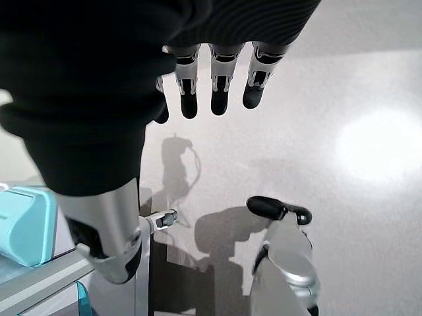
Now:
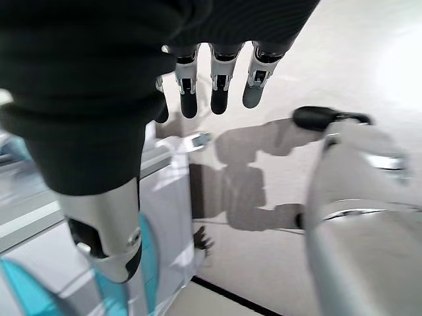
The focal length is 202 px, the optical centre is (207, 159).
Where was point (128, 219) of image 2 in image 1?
on the gripper
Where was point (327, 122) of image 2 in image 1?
[275, 213]
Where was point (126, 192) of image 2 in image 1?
on the gripper
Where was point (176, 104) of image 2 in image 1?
[147, 184]
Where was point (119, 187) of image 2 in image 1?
on the gripper
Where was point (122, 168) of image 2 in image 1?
on the gripper
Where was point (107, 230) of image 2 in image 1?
on the gripper
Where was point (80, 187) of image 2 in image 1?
on the gripper
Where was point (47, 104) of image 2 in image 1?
on the gripper
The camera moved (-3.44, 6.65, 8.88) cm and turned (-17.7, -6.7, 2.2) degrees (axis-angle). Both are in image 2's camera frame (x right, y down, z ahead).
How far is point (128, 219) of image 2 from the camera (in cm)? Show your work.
In image 1: it moves with the camera, so can't triangulate
Estimated depth ≈ 7.1 cm
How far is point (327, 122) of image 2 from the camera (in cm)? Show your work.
In image 1: (275, 213)
Lens distortion: small
Corrected for the turn = (275, 213) rotated by (17.7, 6.7, -2.2) degrees = (301, 147)
Parallax in x = 301 - 327 = -26 px
Pixels from centre = 301 - 207 = 94 px
Depth = (focal length × move right - pixels from centre × move ahead) / parallax = (202 × (-3.44) - 94 × 8.88) / (-26) = (-694.88 - 834.72) / (-26) = -1529.6 / (-26) = 58.8 cm
